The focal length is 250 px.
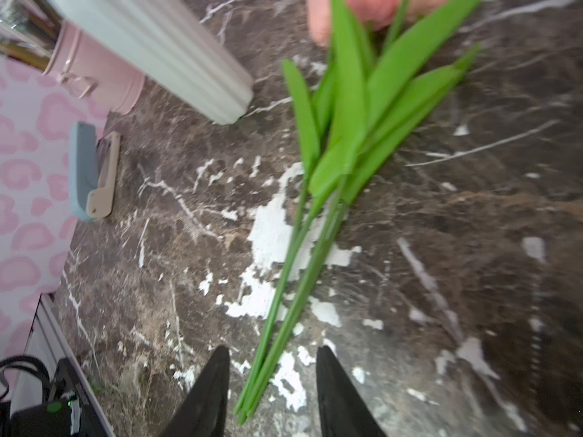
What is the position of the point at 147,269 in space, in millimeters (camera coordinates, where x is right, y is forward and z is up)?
(-183, 295, -61)

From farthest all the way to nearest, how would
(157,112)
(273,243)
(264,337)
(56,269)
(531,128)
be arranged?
(56,269), (157,112), (273,243), (264,337), (531,128)

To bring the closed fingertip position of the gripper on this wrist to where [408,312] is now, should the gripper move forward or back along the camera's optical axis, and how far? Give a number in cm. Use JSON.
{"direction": "forward", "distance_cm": 5.5}

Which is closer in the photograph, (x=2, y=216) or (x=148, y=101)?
(x=148, y=101)

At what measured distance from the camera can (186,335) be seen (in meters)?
0.24

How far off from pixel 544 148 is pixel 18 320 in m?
0.81

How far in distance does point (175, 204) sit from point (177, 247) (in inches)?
2.04

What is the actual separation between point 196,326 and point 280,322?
0.10m

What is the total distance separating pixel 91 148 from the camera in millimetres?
369

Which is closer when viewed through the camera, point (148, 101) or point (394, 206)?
point (394, 206)

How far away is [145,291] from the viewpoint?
0.29m

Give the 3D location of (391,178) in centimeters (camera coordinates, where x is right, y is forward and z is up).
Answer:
(6.5, 16.8, 2.4)

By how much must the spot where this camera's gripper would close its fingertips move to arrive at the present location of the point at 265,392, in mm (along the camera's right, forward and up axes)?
(-12, 90, -72)

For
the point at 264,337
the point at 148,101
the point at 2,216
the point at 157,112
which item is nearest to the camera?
the point at 264,337

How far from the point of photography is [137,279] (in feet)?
0.99

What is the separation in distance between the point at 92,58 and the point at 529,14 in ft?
1.59

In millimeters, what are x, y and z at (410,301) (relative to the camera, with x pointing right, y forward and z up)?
(69, 150, -45)

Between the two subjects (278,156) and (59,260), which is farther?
(59,260)

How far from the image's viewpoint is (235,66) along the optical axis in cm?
22.5

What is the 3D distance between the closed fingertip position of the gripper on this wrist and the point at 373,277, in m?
0.09

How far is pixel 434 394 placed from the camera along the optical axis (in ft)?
0.45

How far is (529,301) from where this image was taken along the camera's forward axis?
4.96 inches

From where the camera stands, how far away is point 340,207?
173 mm

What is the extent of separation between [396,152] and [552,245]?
0.09 metres

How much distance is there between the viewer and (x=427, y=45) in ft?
0.43

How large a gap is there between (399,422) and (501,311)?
0.254 feet

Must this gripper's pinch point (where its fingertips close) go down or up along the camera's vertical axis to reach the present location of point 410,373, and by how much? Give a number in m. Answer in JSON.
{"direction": "down", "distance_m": 0.030}
